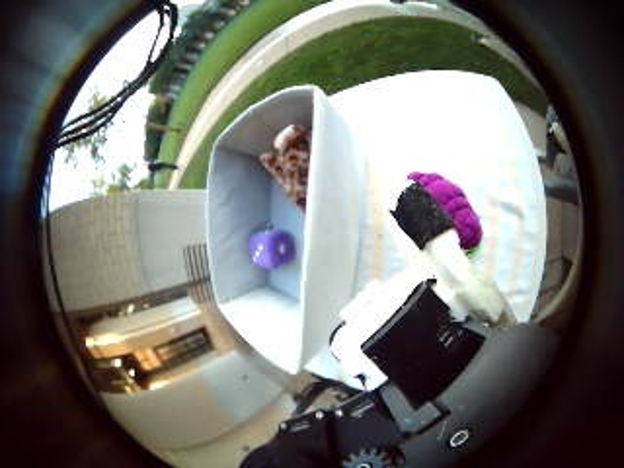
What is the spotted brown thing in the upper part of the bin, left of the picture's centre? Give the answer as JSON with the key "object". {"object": "a soft-looking brown toy with darker spots"}
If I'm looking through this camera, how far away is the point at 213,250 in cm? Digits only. 25.7
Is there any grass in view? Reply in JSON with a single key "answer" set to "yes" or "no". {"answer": "yes"}
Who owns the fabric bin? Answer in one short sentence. The photo doesn't show who owns it.
